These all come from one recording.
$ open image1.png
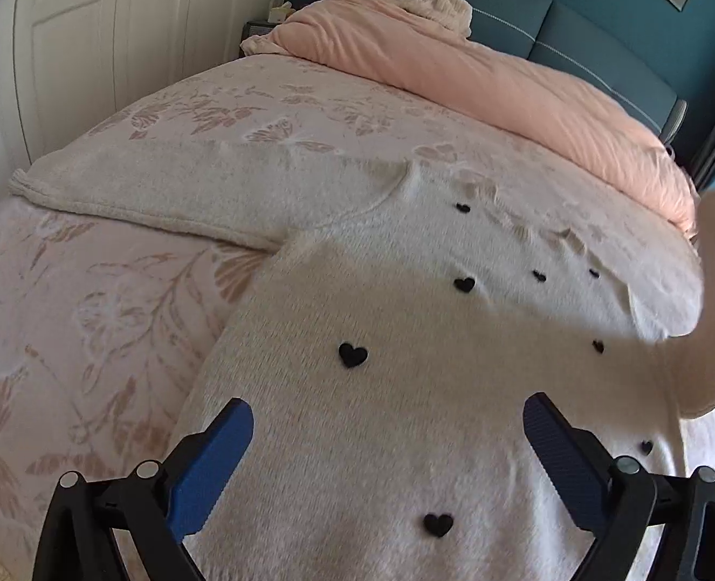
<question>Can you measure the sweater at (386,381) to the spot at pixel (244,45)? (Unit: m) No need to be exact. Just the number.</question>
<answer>0.94</answer>
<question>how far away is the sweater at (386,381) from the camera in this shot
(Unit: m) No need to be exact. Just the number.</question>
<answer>0.22</answer>
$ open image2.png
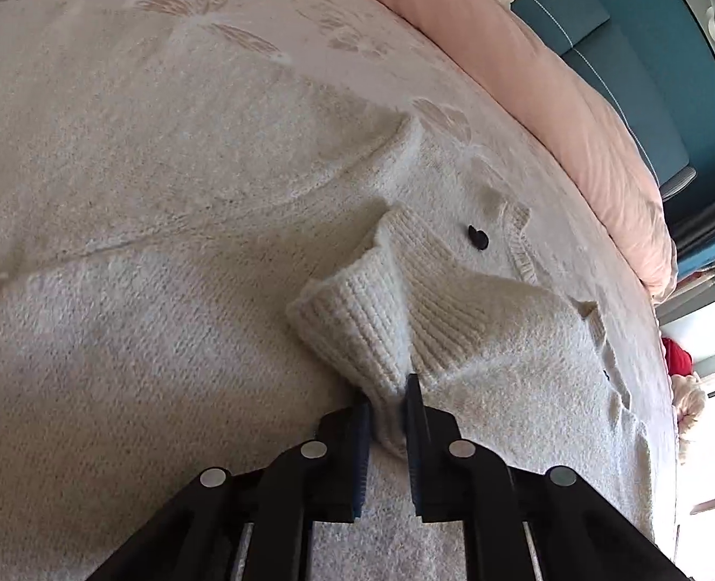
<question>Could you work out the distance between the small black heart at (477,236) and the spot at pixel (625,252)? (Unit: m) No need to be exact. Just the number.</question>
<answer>1.02</answer>
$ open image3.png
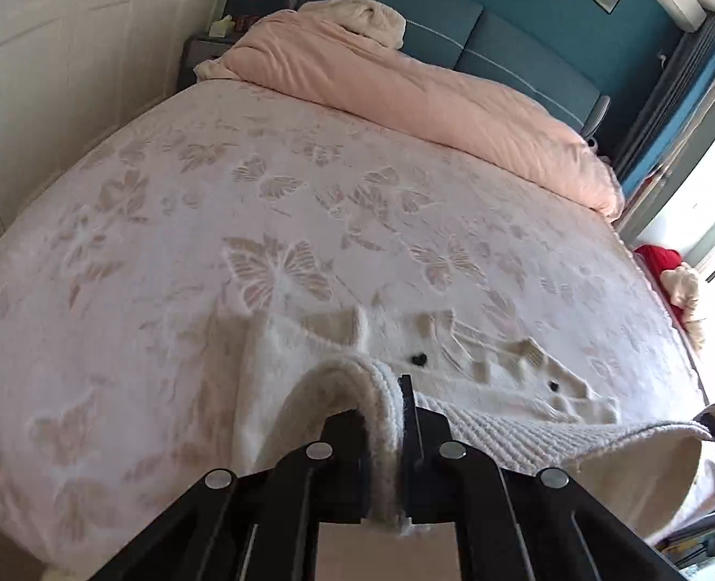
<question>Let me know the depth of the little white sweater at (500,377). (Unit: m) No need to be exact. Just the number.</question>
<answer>0.38</answer>
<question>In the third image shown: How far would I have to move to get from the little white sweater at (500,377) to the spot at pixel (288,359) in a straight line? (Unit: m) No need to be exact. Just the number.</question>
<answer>0.26</answer>
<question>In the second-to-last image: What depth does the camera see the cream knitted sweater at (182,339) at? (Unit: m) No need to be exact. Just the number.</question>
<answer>0.08</answer>
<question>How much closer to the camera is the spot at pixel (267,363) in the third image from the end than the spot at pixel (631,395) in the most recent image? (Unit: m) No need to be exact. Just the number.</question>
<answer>0.26</answer>
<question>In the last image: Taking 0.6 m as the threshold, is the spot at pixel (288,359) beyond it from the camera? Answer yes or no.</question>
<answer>No.</answer>
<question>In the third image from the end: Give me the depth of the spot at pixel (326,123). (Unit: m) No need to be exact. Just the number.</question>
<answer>0.48</answer>
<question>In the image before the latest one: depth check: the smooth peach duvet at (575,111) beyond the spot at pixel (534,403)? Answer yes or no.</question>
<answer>Yes.</answer>
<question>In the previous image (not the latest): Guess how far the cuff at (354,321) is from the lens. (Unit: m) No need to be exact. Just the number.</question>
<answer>0.11</answer>
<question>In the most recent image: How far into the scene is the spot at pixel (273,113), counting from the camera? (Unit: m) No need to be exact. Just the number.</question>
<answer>0.68</answer>
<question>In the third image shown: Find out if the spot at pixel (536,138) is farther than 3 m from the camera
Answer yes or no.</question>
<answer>No.</answer>
